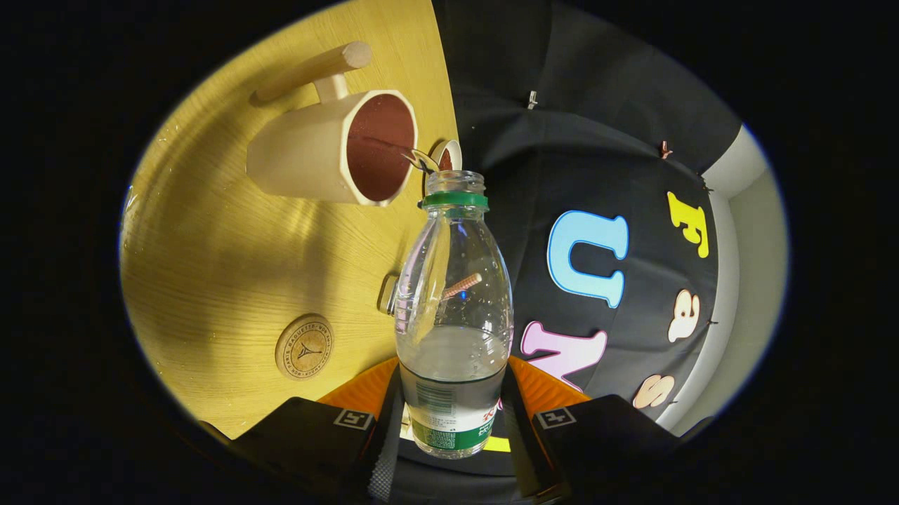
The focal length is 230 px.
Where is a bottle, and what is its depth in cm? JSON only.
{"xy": [454, 288], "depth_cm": 9.6}
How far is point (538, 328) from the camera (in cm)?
62.6
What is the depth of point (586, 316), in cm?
62.2
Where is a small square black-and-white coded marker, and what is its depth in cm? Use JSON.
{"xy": [354, 419], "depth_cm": 6.0}
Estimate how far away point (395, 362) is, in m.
0.124
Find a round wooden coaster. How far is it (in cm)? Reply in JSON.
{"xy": [304, 348], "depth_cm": 23.2}
